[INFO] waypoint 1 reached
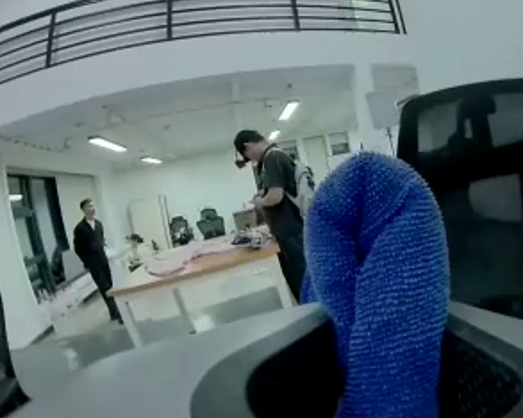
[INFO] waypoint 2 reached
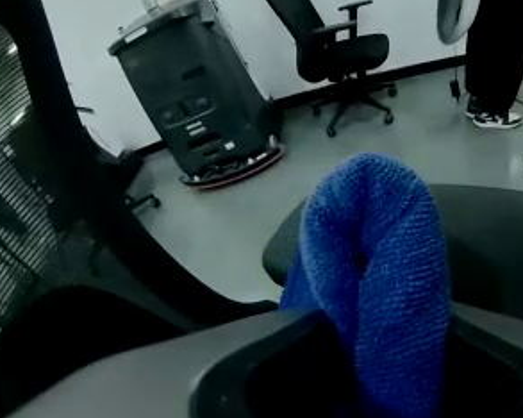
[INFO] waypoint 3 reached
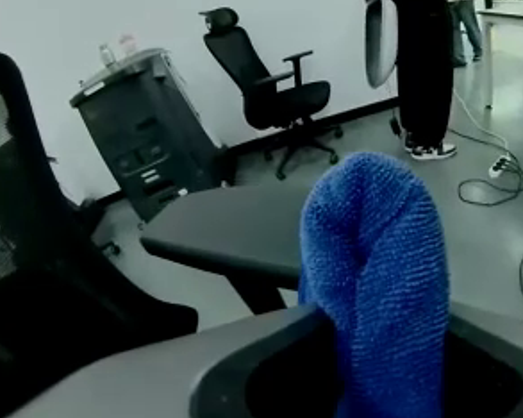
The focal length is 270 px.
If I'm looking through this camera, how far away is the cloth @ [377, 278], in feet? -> 0.3 ft
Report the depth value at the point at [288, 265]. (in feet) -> 0.6 ft
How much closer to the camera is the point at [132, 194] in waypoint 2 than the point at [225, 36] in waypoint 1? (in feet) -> 1.3 ft
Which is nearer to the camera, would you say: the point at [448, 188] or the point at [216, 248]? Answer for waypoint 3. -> The point at [216, 248]
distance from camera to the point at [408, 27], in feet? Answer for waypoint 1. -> 9.2 ft
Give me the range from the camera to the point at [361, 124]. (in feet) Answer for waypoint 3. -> 6.6 ft
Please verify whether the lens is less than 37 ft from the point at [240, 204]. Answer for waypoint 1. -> Yes
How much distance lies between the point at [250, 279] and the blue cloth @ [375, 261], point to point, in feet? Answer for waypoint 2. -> 4.0 ft
